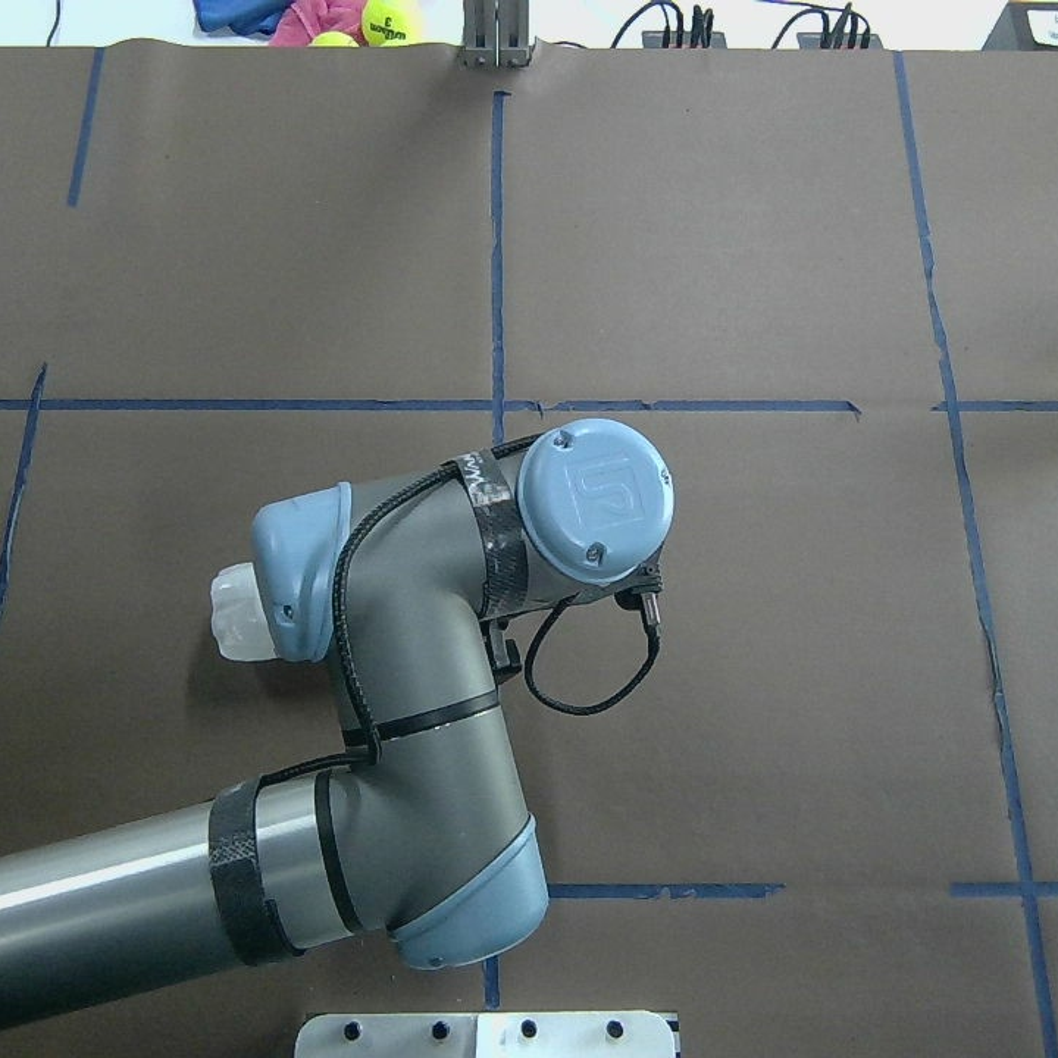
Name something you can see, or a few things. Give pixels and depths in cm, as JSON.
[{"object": "blue cloth", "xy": [256, 18], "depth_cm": 117.1}, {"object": "pink cloth", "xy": [304, 19], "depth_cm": 115.9}, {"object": "aluminium frame post", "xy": [494, 33], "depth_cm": 99.0}, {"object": "spare tennis ball", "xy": [384, 22], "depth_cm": 112.4}]
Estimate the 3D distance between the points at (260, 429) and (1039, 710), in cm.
67.7
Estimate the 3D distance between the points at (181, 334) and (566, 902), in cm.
58.9
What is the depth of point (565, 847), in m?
0.766
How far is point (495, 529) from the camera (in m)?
0.474
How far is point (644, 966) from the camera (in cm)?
73.9
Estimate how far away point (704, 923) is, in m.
0.748
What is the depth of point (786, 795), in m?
0.786
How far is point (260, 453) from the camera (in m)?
0.885
